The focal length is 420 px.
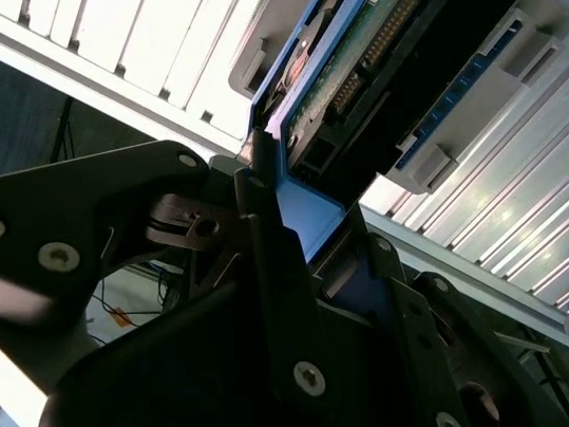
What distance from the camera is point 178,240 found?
0.106m

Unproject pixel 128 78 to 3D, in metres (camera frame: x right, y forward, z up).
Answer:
(-0.131, 0.341, 0.113)

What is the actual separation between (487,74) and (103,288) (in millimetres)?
1338

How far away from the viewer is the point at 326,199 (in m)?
0.130

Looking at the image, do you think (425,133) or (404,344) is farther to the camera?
(425,133)

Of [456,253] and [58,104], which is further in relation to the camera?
[58,104]

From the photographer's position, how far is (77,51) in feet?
1.087

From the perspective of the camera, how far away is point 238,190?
0.357 feet

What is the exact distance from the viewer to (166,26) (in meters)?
0.320

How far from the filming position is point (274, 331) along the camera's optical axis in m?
0.070

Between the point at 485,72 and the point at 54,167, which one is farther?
the point at 485,72

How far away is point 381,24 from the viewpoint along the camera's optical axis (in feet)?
0.366

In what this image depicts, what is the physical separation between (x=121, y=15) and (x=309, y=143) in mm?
267

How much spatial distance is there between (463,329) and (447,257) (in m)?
0.358

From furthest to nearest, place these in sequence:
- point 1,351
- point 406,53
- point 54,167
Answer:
point 406,53 → point 54,167 → point 1,351

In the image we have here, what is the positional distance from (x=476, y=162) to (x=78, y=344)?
38.7 centimetres

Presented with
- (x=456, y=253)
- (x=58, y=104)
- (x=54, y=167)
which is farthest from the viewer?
(x=58, y=104)

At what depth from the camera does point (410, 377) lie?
0.077 meters

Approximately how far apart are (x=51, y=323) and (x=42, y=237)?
0.048 feet

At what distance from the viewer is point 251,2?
1.024 feet

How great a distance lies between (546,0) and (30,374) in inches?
14.80

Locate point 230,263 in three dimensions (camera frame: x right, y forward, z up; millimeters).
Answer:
(-12, 95, -11)

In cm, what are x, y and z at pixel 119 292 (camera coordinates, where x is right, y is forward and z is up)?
(-55.4, 138.3, -26.4)
